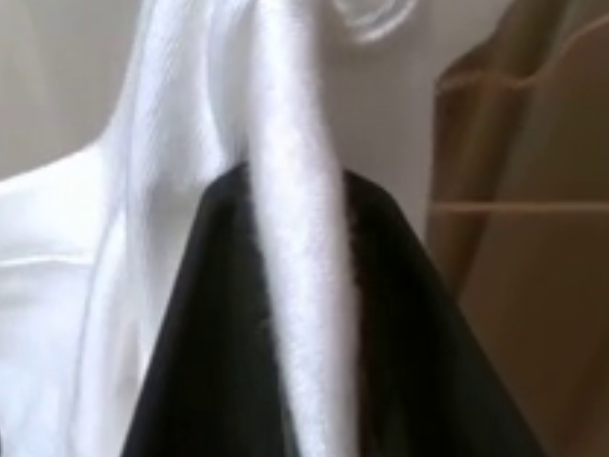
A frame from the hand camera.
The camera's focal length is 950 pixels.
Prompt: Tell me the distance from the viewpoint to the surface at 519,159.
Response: That's 81.3 centimeters.

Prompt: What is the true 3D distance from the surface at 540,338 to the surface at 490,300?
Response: 6.0 centimeters or so.

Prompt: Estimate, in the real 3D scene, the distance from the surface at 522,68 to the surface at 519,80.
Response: Best guess: 1.0 centimeters.

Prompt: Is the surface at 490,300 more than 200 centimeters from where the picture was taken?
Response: No.

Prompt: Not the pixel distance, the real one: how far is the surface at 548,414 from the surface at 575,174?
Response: About 28.7 centimeters.

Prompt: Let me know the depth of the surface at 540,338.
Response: The depth is 91.0 centimeters.

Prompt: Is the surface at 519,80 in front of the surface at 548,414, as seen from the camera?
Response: Yes.

